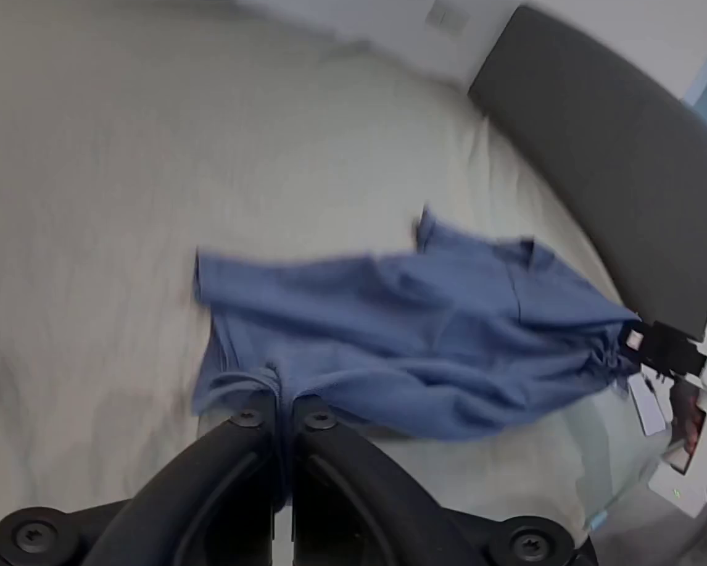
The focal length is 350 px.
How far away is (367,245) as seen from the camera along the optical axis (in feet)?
1.448

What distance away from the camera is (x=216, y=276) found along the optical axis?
30.7 cm

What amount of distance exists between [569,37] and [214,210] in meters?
1.286

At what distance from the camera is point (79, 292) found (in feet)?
0.771

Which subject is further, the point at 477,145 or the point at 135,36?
the point at 477,145

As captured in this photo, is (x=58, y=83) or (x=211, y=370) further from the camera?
(x=58, y=83)

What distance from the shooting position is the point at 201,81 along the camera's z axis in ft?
1.641

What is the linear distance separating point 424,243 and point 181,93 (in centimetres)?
44.2

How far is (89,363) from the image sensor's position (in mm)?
213

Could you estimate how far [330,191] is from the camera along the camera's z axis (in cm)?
47.4

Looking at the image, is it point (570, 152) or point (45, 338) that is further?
point (570, 152)

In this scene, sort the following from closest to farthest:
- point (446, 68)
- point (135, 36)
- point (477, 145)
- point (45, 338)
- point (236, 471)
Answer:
point (236, 471) → point (45, 338) → point (135, 36) → point (477, 145) → point (446, 68)

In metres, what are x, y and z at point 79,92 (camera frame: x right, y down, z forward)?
(-0.395, -0.276, 0.352)

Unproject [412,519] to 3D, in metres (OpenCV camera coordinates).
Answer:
(0.013, 0.045, 0.058)

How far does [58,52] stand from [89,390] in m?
0.621

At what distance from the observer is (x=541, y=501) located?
33.3 cm

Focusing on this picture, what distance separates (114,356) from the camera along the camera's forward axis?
0.227 meters

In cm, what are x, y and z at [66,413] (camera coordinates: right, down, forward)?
(-19.9, 10.3, 18.5)

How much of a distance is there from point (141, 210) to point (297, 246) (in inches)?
6.86

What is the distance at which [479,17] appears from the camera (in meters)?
1.113

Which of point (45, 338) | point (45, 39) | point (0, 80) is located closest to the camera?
point (45, 338)

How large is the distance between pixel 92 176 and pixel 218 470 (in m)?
0.376

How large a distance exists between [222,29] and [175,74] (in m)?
0.357
